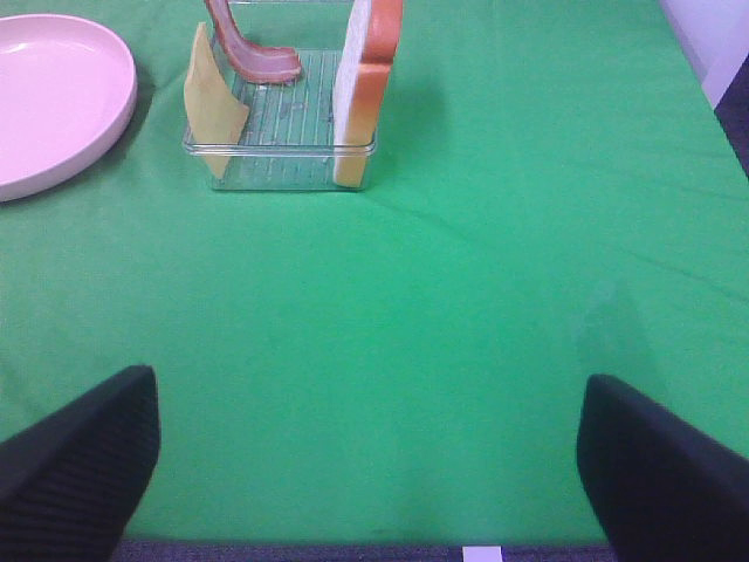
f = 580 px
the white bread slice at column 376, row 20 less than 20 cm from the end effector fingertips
no
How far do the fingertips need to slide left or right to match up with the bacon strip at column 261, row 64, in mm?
88 mm left to line up with the bacon strip at column 261, row 64.
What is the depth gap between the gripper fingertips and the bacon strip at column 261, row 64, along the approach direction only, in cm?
Approx. 43.3 cm.
